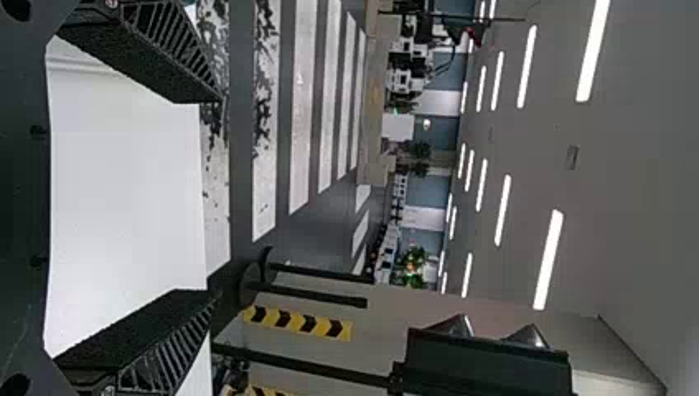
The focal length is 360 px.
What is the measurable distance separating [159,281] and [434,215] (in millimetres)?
12551

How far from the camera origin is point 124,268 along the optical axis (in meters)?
0.492

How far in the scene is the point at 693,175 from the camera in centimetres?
205.9

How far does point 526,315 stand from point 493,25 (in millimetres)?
8617

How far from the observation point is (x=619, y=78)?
2.967 metres

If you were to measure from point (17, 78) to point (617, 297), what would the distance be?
3.383 metres

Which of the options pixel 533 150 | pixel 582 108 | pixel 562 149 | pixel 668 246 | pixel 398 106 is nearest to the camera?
pixel 668 246

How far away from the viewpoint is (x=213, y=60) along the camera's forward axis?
186.6cm

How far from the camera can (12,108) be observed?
0.120 metres

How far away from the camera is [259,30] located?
2.351 m

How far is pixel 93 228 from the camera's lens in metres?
0.436

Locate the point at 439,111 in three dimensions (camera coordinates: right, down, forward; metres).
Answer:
(3.073, -2.918, 12.256)

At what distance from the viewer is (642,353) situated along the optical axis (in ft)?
7.586

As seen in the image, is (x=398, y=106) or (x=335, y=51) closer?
(x=335, y=51)

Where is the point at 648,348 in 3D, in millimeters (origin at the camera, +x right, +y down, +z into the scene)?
(1907, 975, 2261)

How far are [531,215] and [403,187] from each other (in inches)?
317.75

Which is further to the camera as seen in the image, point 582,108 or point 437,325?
point 582,108

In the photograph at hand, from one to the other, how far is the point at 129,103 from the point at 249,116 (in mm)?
1977

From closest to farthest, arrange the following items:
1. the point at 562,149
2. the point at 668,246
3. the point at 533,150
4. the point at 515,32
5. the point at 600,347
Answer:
1. the point at 668,246
2. the point at 600,347
3. the point at 562,149
4. the point at 533,150
5. the point at 515,32

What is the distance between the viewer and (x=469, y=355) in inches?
63.97

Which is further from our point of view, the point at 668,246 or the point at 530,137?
the point at 530,137

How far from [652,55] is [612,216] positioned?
1220 millimetres

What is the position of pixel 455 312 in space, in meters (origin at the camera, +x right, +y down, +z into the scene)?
(0.842, 0.924, 2.830)
